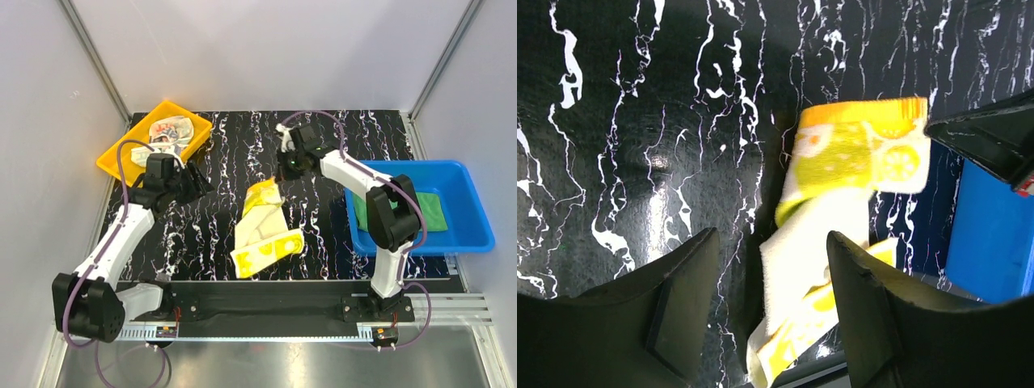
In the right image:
| gap fingertips the blue bin near <989, 234> | 17.4 inches |
| remaining stroke from the jaw tips to the yellow towel near <857, 154> | 5.5 inches |
| gripper lateral delta to the yellow towel near <857, 154> | 3.0 inches to the right |
